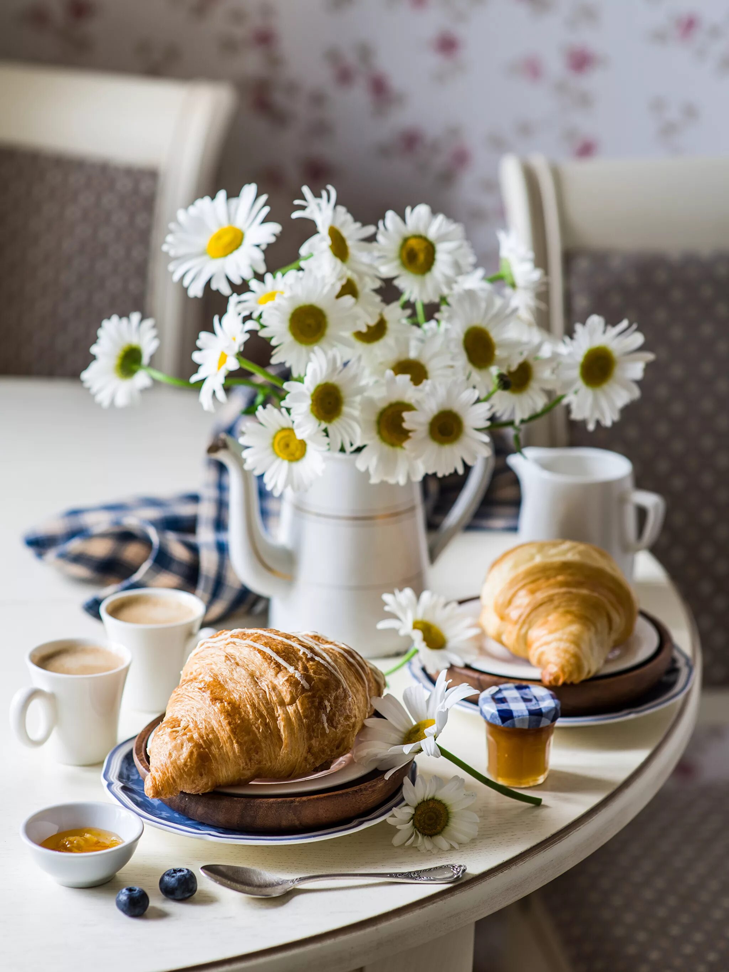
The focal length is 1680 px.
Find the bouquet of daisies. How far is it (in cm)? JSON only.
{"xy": [370, 339], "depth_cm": 104.2}
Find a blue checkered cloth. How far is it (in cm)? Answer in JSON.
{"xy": [202, 533], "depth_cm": 128.4}
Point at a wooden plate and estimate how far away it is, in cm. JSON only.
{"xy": [277, 805], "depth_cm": 89.6}
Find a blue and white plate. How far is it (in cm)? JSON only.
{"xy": [174, 822], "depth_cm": 90.1}
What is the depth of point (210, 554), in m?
1.237
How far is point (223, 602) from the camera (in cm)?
120.3
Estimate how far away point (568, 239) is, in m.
1.752
